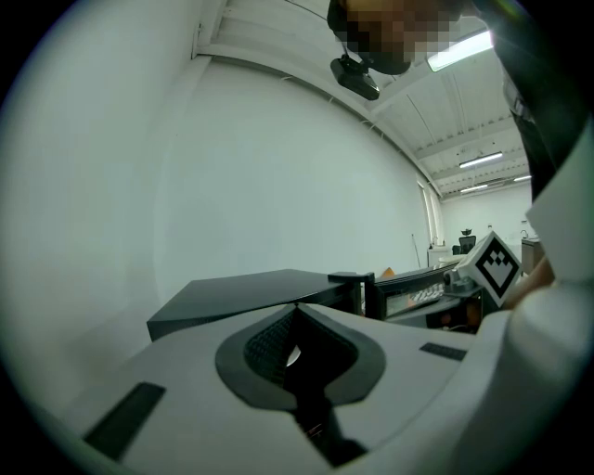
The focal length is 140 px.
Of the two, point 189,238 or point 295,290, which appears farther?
point 189,238

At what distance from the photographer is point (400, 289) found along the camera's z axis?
9.36 inches

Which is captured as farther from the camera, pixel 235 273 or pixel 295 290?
pixel 235 273

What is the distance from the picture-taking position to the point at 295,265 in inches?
30.73

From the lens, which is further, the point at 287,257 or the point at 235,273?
the point at 287,257

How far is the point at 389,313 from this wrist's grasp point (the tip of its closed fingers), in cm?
25.1

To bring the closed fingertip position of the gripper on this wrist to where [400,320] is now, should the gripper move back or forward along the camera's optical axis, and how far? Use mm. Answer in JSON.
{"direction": "forward", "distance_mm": 28}

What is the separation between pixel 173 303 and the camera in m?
0.179

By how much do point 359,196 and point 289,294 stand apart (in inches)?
47.18

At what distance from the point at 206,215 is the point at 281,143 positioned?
665mm

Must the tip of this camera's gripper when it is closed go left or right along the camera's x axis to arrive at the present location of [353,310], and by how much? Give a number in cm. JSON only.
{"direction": "right", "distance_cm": 11.2}

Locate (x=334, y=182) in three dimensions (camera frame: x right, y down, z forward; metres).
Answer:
(0.287, -0.427, 1.030)

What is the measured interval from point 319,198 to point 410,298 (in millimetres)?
796

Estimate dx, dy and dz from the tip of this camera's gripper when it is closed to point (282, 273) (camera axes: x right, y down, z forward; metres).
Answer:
(-0.060, 0.073, 0.366)

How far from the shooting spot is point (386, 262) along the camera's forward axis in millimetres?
1295

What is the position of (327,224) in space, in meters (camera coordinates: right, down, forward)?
(0.200, -0.082, 0.936)

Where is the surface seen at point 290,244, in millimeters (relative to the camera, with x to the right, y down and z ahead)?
(-38, 42, 782)

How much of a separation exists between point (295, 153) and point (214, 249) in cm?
78.4

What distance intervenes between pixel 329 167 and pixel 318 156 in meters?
0.125

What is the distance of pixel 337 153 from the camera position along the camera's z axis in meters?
1.107

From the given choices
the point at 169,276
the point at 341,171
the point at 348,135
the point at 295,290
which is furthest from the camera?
the point at 348,135

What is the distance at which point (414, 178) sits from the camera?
2.322 meters

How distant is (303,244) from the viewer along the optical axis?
821 mm

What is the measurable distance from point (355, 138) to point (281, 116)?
907 mm

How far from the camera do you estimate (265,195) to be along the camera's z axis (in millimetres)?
739

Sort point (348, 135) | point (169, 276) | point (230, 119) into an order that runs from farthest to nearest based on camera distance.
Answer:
point (348, 135)
point (230, 119)
point (169, 276)

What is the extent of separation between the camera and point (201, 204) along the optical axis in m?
0.569
